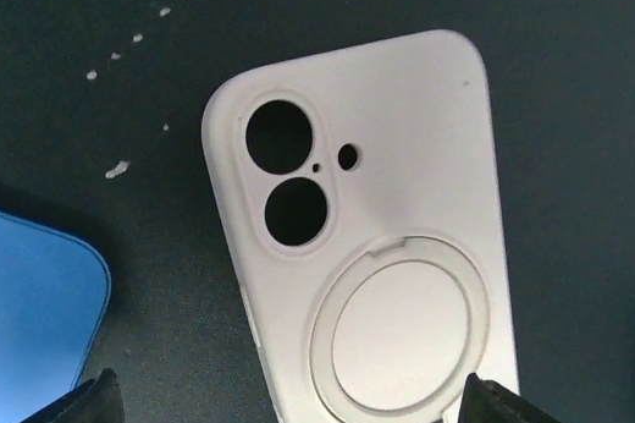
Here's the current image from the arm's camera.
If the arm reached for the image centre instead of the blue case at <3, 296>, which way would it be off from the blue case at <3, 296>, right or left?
right
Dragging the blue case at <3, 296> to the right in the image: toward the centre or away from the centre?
toward the centre
